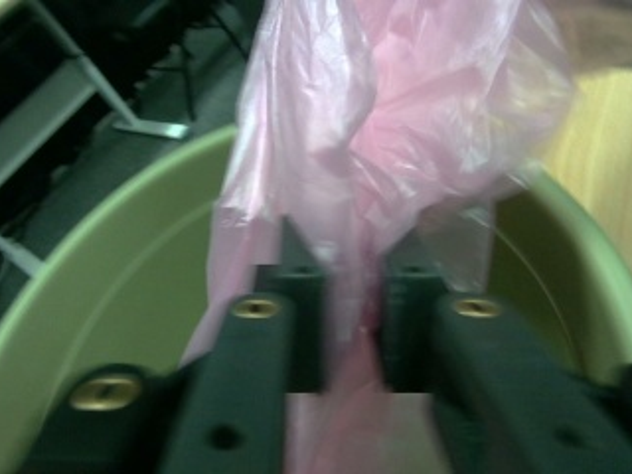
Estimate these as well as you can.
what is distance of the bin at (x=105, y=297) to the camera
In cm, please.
19.7

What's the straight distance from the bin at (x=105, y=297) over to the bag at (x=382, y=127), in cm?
15.5

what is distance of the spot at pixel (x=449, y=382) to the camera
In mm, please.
67

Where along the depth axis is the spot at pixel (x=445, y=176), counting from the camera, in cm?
10.5

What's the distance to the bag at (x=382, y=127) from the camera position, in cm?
11.1

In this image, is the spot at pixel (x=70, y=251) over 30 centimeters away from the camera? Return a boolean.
False

